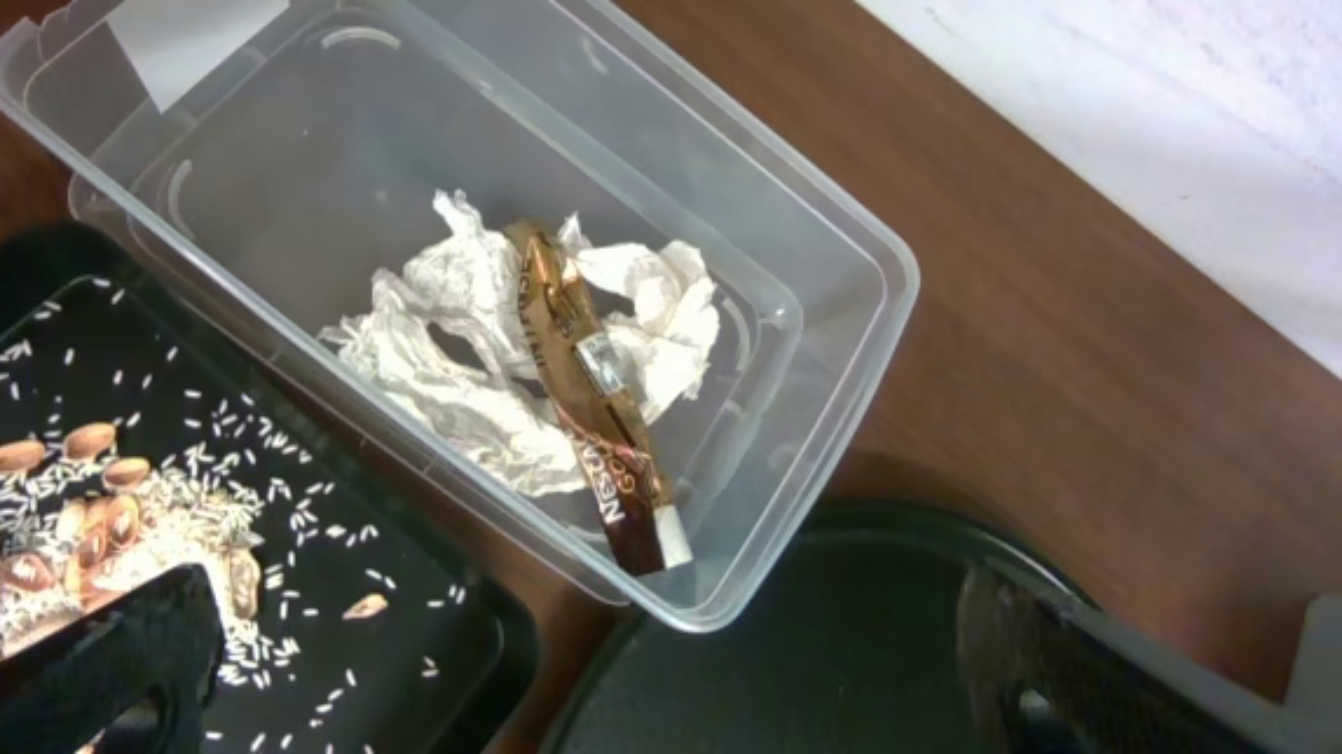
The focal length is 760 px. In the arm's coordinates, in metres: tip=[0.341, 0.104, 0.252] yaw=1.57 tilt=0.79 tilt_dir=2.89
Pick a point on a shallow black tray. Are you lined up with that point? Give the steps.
Shallow black tray: pixel (59, 293)
Where the gripper would land if lowered vertically: (447, 579)
Offset right in the image ≈ -0.174 m
Offset up in the image ≈ 0.117 m
Image right, in the arm's axes = (cos(yaw), sin(yaw)) = (cos(1.57), sin(1.57)) = (0.001, 1.000)
Image up, in the arm's axes = (-sin(yaw), cos(yaw)) = (-1.000, 0.001)
Move = offset right * image right + offset up * image up = -0.174 * (0.001, 1.000) + 0.117 * (-1.000, 0.001) = (-0.117, -0.174) m
Target = tip + move = (0.341, 0.104) + (-0.117, -0.174) = (0.224, -0.070) m
Length of the move = sqrt((-0.117)^2 + (-0.174)^2) = 0.210 m
Lined up (within 0.02 m)? 0.210 >= 0.02, so no
